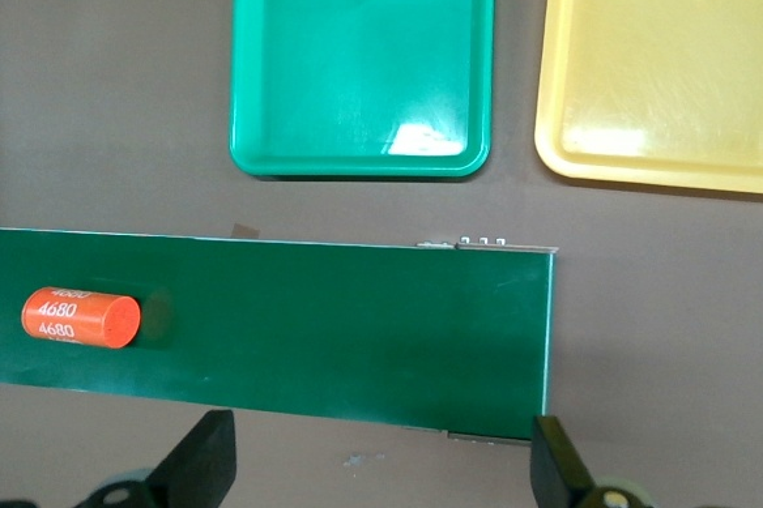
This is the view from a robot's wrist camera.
**Question:** quick one: does the green plastic tray near 363,29 have to move left or right to line up with the gripper?
Options: right | left
**Answer:** right

**Question:** Judging by the photo, is the green plastic tray near 363,29 more to the left or more to the right than the yellow tray near 689,72?
Options: right | left
**Answer:** left

